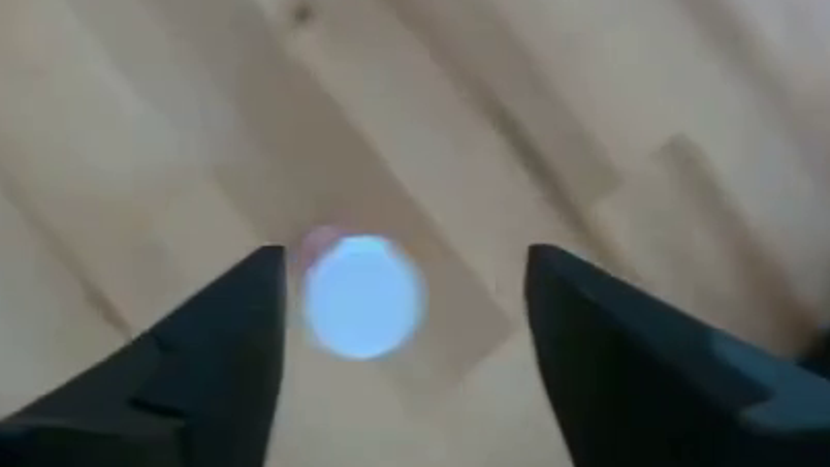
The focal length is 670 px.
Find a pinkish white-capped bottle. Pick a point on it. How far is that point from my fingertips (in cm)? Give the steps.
Where the fingertips would meet: at (423, 286), depth ≈ 10.9 cm
Pinkish white-capped bottle: at (364, 296), depth ≈ 15.9 cm
Ahead = object depth − fingertip depth = 15.9 − 10.9 = 5.0 cm
Right of the fingertips ≈ -0.9 cm
Down from the fingertips ≈ 1.1 cm
Total distance = √(ahead² + right² + down²) = √(5.0² + (-0.9)² + 1.1²) = 5.2 cm
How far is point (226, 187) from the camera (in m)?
0.209
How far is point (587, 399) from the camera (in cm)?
8.7
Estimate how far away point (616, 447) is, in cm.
8.0
